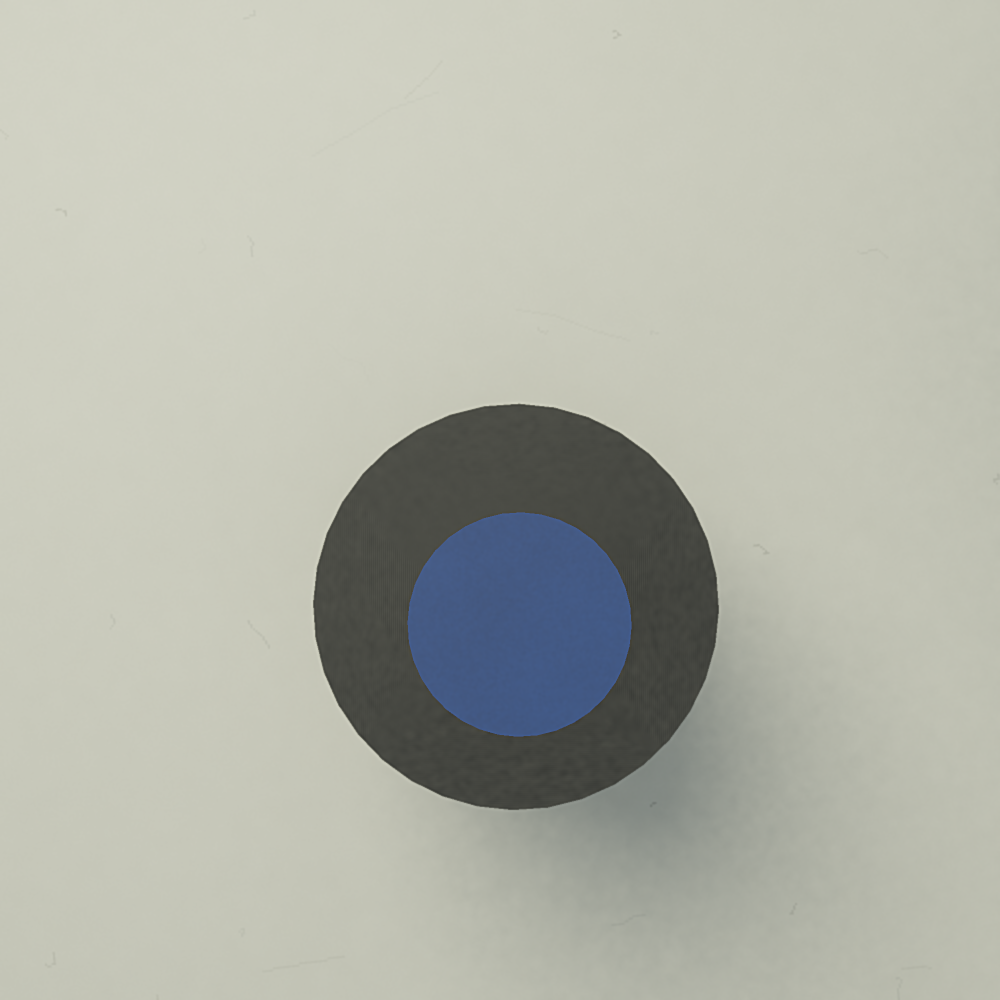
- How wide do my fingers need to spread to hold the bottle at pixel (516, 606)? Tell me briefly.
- Roughly 2.6 inches.
